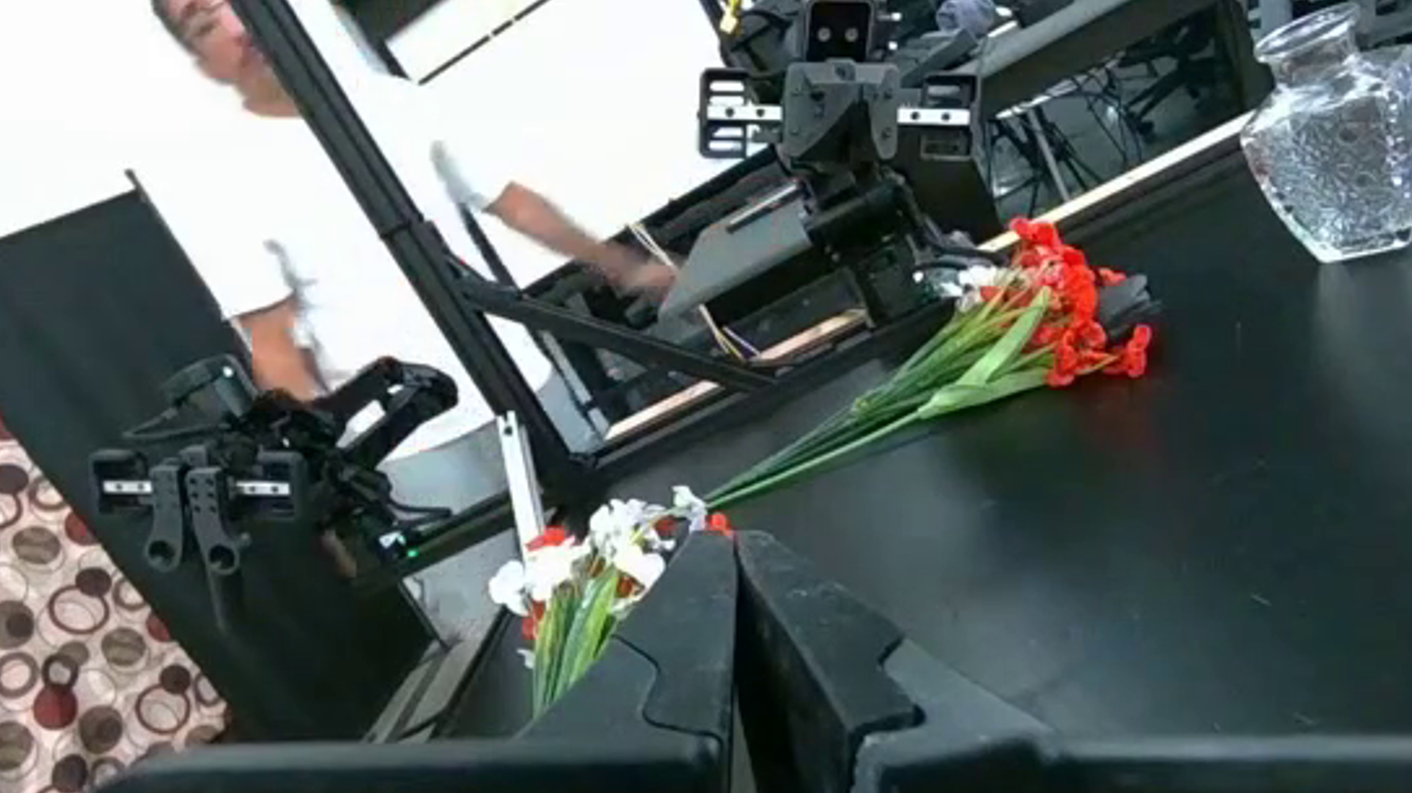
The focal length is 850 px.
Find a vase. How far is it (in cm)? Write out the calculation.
Pixel: (1337, 149)
Edge pixels: (1312, 13), (1361, 255)
Apparent span = sqrt((1361 - 1312)**2 + (255 - 13)**2) = 247 px
Real span ~ 13.3 cm
Depth = focal length * real span / apparent span = 850 * 13.3 / 247 = 45.8 cm
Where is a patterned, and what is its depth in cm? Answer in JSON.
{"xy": [9, 682], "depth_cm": 189.1}
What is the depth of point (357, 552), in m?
0.917
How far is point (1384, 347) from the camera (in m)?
0.390
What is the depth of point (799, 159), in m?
0.541
